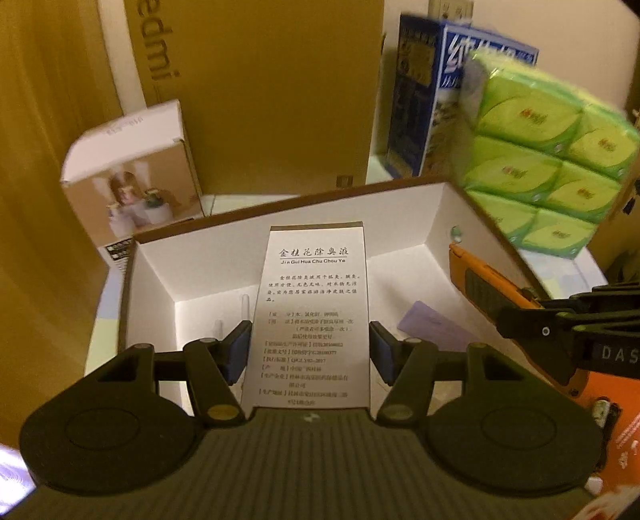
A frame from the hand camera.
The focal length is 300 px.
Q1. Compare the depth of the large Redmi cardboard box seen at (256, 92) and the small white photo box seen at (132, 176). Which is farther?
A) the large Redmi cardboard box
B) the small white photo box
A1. A) the large Redmi cardboard box

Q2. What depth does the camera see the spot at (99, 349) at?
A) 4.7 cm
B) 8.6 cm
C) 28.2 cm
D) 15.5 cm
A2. C) 28.2 cm

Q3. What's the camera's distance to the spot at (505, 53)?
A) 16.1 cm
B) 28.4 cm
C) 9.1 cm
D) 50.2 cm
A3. B) 28.4 cm

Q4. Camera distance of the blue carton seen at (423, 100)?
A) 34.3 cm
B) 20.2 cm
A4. A) 34.3 cm

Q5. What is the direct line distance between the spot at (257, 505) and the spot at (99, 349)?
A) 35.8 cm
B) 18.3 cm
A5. A) 35.8 cm

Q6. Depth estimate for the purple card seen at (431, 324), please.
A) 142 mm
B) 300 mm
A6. B) 300 mm

